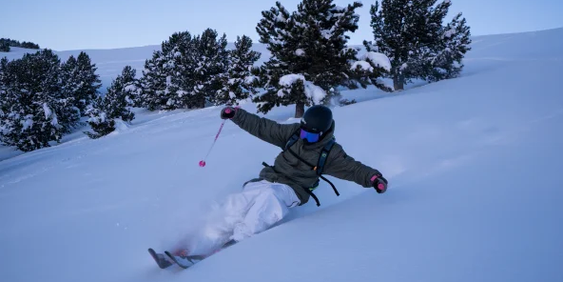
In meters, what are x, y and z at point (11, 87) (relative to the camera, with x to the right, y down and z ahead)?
(-23.57, -4.69, 24.08)

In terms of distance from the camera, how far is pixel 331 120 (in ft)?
10.7

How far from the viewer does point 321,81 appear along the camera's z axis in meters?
12.3

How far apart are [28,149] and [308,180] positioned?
99.6ft

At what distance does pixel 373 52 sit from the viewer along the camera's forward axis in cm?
1132

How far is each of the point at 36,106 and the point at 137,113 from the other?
32.3ft

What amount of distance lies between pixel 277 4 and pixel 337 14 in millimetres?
2508

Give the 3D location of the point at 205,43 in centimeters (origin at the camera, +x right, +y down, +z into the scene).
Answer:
(-755, -971, 2776)

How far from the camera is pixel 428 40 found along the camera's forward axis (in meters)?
17.6

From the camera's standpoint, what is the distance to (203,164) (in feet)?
12.7

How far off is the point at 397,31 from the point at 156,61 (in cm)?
2518

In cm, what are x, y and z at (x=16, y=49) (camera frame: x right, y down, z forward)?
(-6043, -2092, 6289)

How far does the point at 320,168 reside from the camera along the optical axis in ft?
11.0

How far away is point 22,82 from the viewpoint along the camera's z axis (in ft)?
80.2

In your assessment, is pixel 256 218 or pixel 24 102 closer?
pixel 256 218

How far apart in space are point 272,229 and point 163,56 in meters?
32.3

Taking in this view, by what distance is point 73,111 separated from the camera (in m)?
28.4

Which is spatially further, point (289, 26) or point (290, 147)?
point (289, 26)

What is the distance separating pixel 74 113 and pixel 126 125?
1288 centimetres

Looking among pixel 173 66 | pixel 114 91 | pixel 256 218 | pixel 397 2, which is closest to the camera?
pixel 256 218

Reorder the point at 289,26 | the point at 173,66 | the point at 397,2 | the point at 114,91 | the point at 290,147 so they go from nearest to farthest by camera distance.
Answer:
the point at 290,147 < the point at 289,26 < the point at 397,2 < the point at 114,91 < the point at 173,66

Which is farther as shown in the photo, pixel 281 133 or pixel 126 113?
pixel 126 113

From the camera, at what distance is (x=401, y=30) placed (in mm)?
17491
